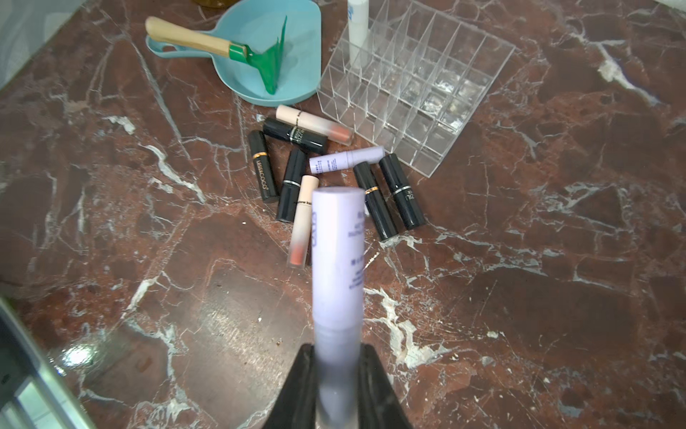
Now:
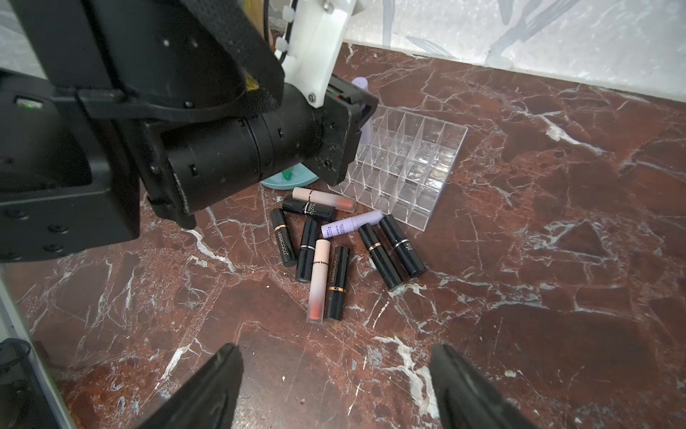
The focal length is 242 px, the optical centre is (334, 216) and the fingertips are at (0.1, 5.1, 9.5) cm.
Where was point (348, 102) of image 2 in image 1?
out of view
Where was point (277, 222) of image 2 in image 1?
[257, 148]
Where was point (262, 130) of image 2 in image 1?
out of view
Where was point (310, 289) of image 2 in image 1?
[292, 231]
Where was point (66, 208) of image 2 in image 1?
out of view
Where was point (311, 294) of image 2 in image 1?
[293, 236]
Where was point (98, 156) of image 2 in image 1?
out of view
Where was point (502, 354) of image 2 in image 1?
[488, 316]
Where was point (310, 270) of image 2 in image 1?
[293, 209]
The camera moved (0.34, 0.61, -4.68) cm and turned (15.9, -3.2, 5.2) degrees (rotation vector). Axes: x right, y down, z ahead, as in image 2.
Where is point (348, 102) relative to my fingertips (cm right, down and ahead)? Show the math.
Same point in image 1: out of view, so can't triangulate
Depth ≈ 17.1 cm
Right of the camera ≈ 1.0 cm
Down from the camera ≈ -7.5 cm
Offset = (right, down, depth) − fingertips = (1.0, -7.5, 17.1) − (0.1, 5.1, 9.5) = (0.9, -12.6, 7.6) cm
Between the fingers? no
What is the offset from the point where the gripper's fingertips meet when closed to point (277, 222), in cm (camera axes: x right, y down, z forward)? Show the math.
Same point in image 1: (257, 148)
Lens distortion: small
With the camera's turn undone = (257, 148) rotated by (-15.9, 3.2, -5.2) degrees = (271, 224)
Parallax in x = 271 − 277 = -6 px, too small to triangulate
Depth ≈ 33.1 cm
Right of the camera = (x − centre x) × depth / focal length = (277 − 334) × 33.1 / 242 = -7.8 cm
Down from the camera = (y − centre y) × depth / focal length = (222 − 216) × 33.1 / 242 = 0.8 cm
Offset = (right, down, depth) − fingertips = (-7.8, 0.8, 33.1) − (0.1, 5.1, 9.5) = (-7.9, -4.3, 23.6) cm
Between the fingers? no
